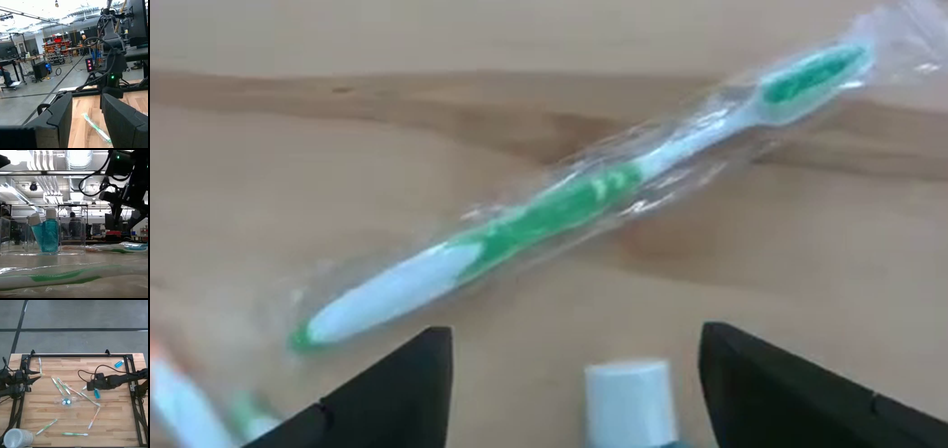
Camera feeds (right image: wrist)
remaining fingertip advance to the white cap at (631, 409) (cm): 3.2
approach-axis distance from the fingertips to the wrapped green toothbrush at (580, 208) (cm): 6.7
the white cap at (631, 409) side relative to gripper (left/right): right
